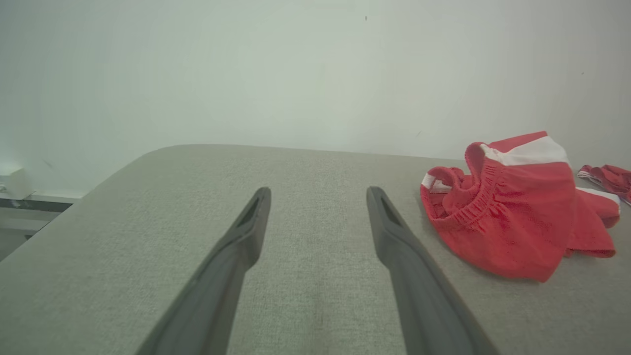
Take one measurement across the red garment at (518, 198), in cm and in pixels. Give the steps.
Physical size ≈ 14.4 cm
Opposite edges: (497, 142), (548, 277)
Size in pixels = sqrt((548 - 497)^2 + (277 - 142)^2) = 144 px
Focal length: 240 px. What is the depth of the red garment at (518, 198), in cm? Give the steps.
Depth = focal length * physical size / size in pixels = 240 * 14.4 / 144 = 24.0 cm
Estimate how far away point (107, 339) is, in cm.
16.3
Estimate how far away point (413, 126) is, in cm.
61.0
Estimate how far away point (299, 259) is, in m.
0.228
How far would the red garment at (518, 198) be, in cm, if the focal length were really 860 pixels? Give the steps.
Depth = focal length * physical size / size in pixels = 860 * 14.4 / 144 = 86.0 cm
